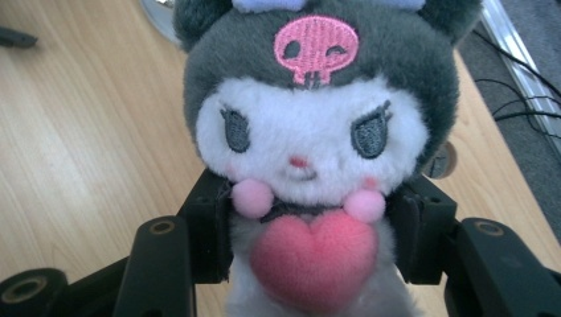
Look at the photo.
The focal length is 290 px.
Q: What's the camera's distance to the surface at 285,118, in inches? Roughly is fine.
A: 3 inches
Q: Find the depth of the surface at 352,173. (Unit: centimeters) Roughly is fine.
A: 7 centimeters
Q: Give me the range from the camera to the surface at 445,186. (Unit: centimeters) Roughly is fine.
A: 33 centimeters
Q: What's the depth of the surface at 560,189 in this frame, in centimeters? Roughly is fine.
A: 102 centimeters
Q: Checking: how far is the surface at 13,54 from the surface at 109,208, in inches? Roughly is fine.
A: 7 inches
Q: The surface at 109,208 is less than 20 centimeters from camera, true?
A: no
